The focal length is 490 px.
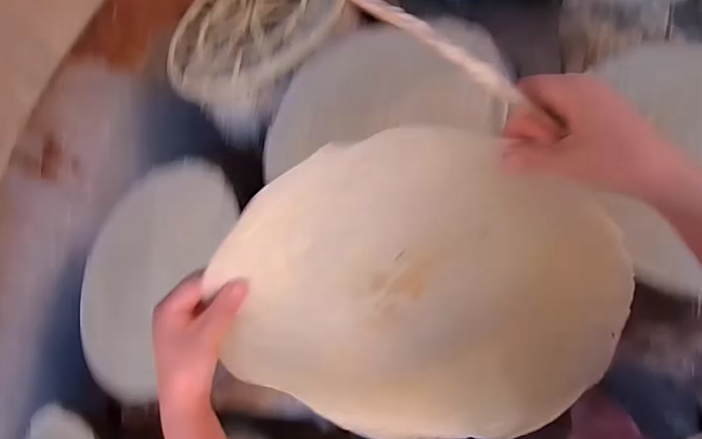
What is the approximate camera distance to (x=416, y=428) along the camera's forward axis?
19.32 inches

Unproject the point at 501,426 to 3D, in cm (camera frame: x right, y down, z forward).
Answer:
(15.8, 22.0, 47.4)

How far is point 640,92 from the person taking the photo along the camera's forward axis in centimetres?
55.8

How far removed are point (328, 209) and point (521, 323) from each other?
0.643 feet

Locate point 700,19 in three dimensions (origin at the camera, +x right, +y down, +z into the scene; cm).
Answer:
(136.9, -86.7, 150.9)

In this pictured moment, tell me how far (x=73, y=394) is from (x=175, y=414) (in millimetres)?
796

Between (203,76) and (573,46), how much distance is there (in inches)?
29.78

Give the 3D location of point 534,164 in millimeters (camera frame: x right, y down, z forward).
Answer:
(119, -38, 307)

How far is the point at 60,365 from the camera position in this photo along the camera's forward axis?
0.933 m

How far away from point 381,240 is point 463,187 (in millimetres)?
72

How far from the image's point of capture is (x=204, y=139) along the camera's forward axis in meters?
1.189

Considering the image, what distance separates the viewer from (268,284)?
1.275 feet

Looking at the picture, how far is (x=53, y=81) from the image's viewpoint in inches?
36.62

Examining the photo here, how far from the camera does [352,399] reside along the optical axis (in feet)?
1.575

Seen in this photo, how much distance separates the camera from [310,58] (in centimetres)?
83.8

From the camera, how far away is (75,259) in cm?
100.1
